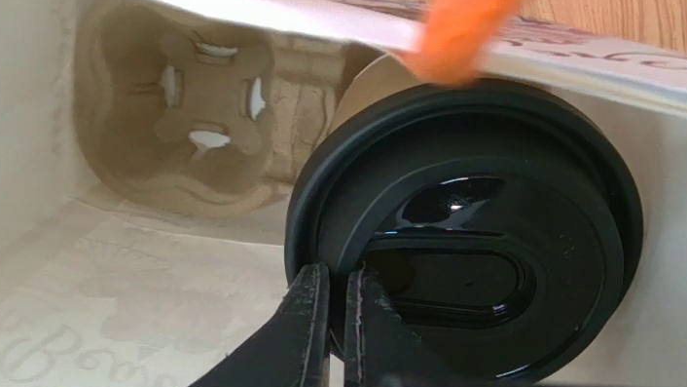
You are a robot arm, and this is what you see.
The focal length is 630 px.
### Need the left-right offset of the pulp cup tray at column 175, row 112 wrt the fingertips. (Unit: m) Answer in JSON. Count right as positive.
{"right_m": -0.079}

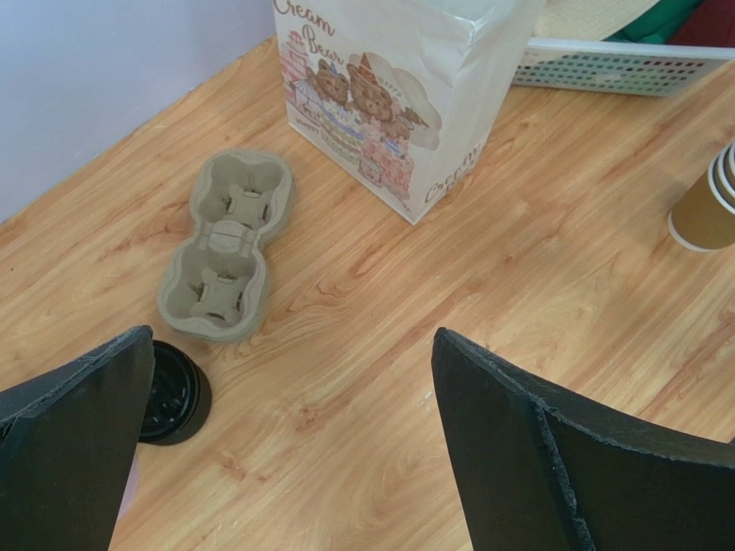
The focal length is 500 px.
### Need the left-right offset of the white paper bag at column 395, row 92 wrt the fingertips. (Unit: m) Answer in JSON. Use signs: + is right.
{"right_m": 0.085}

